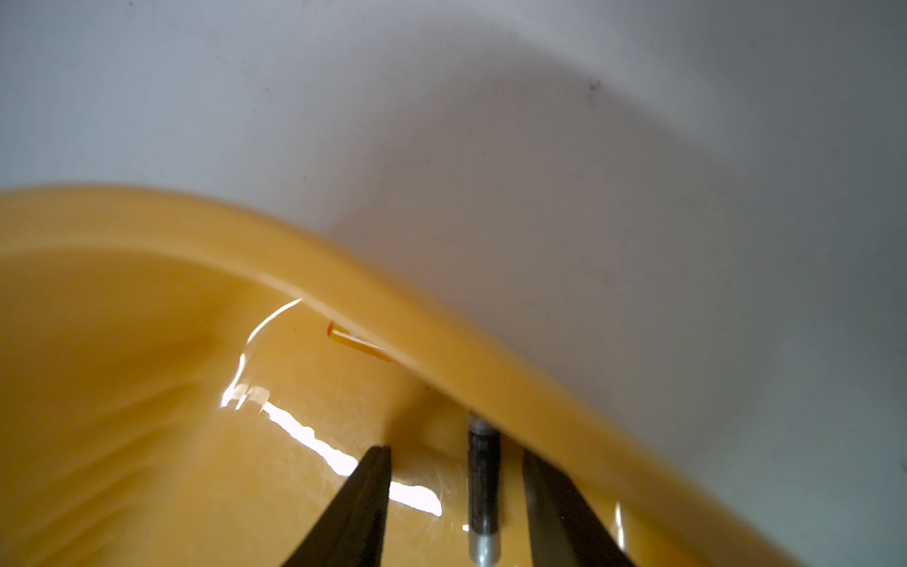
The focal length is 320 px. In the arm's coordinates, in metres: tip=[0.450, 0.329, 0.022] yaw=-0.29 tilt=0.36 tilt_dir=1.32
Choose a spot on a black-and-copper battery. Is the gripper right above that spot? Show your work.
Black-and-copper battery: at (483, 433)
Spot straight below the gripper: (454, 455)
Error right in the picture ≈ 0.008 m
Error up in the picture ≈ 0.012 m
Picture right, in the arm's axes = (cos(yaw), sin(yaw)) = (cos(-0.29), sin(-0.29)) = (0.958, -0.286)
Picture up, in the arm's axes = (-sin(yaw), cos(yaw)) = (0.286, 0.958)
Move = error right × picture right + error up × picture up = 0.008 × (0.958, -0.286) + 0.012 × (0.286, 0.958) = (0.011, 0.009) m
New position = tip + move = (0.450, 0.329) + (0.011, 0.009) = (0.461, 0.338) m
Length of the move = √(0.011² + 0.009²) = 0.014 m
Lined up (within 0.02 m)? 0.014 < 0.02, so yes
